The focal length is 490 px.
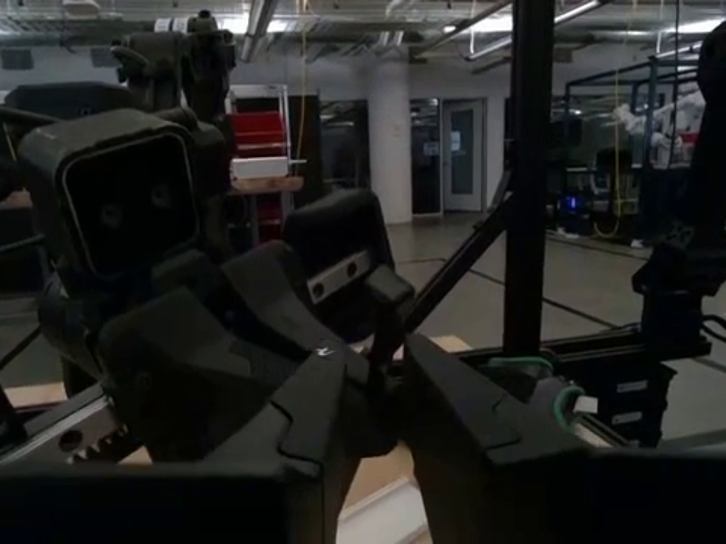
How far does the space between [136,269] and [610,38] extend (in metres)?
6.055

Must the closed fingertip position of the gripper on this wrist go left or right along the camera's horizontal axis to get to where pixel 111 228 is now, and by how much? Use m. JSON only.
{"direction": "left", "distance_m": 0.083}

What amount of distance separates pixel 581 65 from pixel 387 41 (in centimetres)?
202.4

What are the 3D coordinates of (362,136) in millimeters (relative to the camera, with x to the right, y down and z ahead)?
(-20, -1444, 5254)

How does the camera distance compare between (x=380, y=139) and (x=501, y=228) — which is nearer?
(x=501, y=228)

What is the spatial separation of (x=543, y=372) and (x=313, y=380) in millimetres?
530

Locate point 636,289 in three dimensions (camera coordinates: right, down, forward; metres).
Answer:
(0.391, 0.025, 0.734)

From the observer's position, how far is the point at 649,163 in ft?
15.632

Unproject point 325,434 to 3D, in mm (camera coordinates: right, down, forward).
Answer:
(-5, 21, 63)

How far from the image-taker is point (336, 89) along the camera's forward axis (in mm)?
5138

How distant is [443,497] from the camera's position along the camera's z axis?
0.077 meters

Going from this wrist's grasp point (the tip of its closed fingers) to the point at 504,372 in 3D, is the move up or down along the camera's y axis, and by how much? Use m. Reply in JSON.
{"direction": "down", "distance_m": 0.092}

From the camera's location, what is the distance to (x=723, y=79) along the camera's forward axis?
1.818ft

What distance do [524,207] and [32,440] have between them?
0.543m

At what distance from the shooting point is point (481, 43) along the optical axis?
5349 mm

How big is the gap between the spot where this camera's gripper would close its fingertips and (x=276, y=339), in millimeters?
38

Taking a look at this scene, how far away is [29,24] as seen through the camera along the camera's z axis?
4196 mm

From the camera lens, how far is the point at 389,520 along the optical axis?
0.382 metres

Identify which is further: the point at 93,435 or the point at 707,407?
the point at 707,407

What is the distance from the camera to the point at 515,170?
1.885 feet

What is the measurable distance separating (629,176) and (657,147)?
0.328 m

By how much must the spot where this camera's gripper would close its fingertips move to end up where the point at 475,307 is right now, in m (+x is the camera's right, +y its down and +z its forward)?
(0.738, 0.217, 3.214)

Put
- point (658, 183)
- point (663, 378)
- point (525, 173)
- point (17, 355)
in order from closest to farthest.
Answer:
1. point (525, 173)
2. point (663, 378)
3. point (17, 355)
4. point (658, 183)

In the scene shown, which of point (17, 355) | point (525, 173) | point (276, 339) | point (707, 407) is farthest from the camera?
point (17, 355)

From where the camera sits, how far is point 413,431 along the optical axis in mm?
91

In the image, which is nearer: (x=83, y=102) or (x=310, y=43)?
(x=83, y=102)

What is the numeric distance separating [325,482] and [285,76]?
538.6cm
